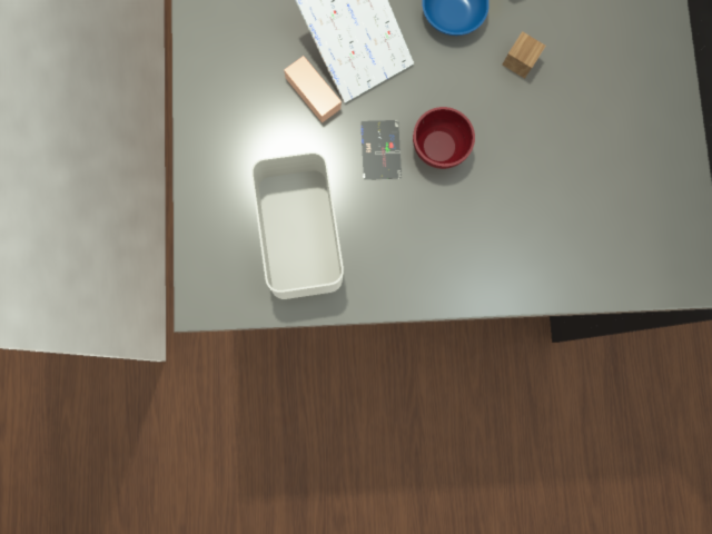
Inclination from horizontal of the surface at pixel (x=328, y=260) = 0°
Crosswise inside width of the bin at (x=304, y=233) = 9 cm
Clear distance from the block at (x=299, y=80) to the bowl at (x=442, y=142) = 11 cm
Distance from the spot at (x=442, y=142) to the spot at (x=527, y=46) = 18 cm
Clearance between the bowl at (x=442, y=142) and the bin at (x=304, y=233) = 12 cm
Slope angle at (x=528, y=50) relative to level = 0°
